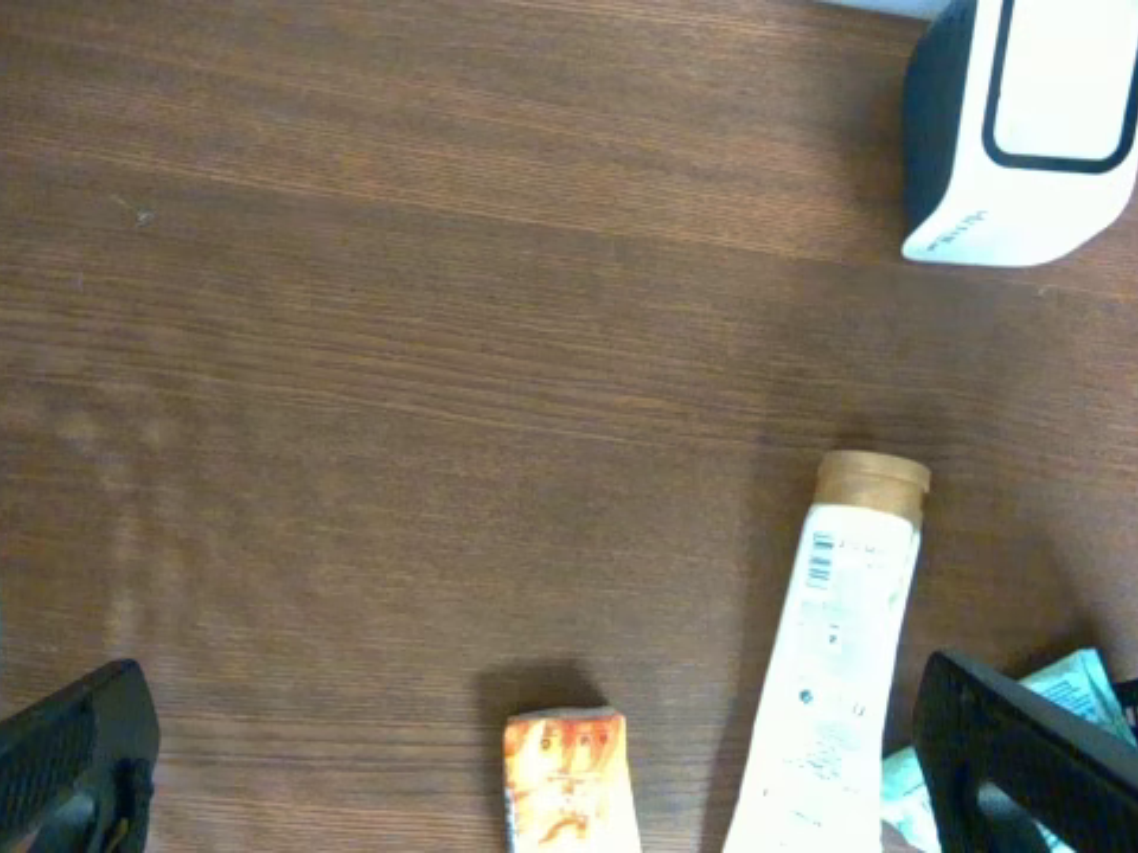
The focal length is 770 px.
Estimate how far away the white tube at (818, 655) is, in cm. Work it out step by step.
Real size ≈ 5.0 cm
Edge pixels: (774, 649), (892, 665)
Size in pixels = √((892 - 774)² + (665 - 649)²) = 119 px
Depth = focal length · real size / size in pixels = 770 · 5.0 / 119 = 32.4 cm
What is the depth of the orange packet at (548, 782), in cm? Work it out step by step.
Real size ≈ 5.3 cm
Edge pixels: (505, 784), (628, 779)
Size in pixels = √((628 - 505)² + (784 - 779)²) = 123 px
Depth = focal length · real size / size in pixels = 770 · 5.3 / 123 = 33.2 cm
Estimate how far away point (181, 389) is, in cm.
36.0
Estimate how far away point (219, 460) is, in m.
0.357
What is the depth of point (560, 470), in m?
0.373
